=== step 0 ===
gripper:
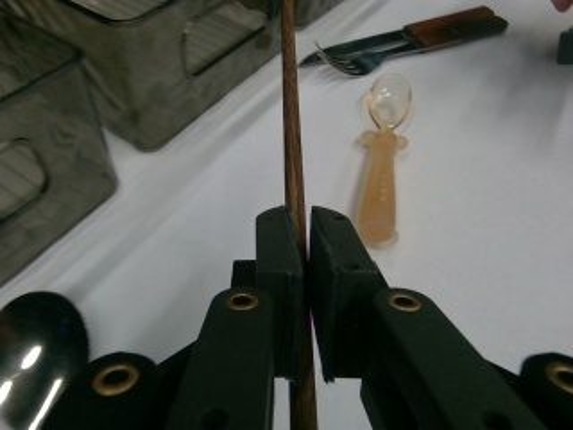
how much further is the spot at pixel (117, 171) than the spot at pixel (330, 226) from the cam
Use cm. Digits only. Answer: 11.4
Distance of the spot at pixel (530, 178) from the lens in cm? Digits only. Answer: 24.7
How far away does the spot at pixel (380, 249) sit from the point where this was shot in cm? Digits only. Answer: 20.1
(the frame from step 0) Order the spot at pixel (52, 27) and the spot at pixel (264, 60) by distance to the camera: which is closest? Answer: spot at pixel (52, 27)
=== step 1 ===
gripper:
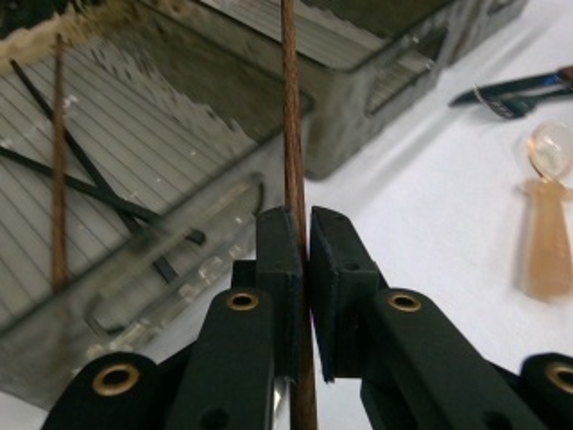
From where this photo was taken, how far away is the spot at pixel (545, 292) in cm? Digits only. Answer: 20.1
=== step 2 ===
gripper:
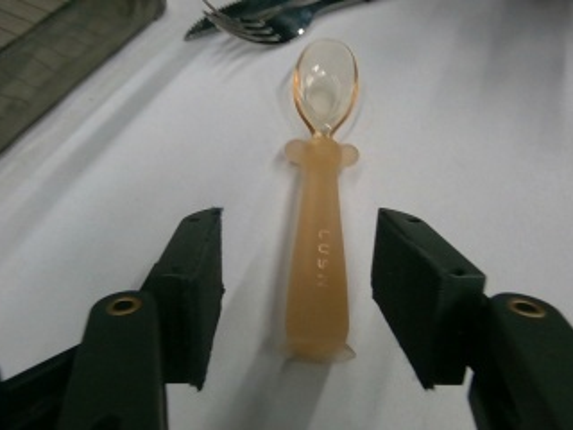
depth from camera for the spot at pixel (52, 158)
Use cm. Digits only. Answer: 13.8
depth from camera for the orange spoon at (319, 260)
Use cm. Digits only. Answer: 11.6
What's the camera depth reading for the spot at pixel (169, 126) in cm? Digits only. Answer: 15.4
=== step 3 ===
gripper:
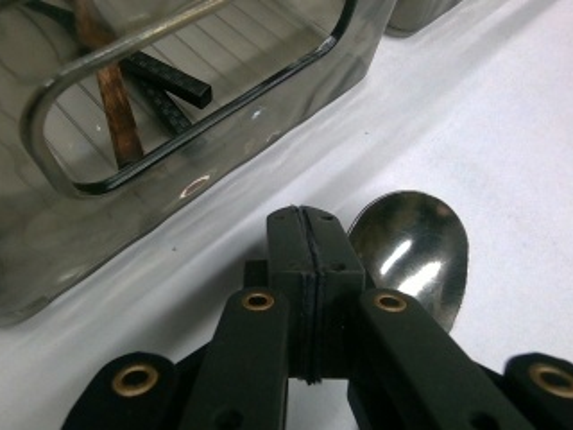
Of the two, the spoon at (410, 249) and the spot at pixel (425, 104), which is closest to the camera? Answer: spoon at (410, 249)
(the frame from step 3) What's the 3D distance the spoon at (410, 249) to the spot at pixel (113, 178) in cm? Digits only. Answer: 6.8
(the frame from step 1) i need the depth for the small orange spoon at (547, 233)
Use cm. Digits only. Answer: 21.4
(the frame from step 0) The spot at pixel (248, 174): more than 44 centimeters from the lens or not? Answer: No
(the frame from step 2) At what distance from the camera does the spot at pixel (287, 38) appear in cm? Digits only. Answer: 19.1
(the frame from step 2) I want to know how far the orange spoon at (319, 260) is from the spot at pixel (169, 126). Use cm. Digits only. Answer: 8.4
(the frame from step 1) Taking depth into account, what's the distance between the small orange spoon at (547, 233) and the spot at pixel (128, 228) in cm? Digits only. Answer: 22.4
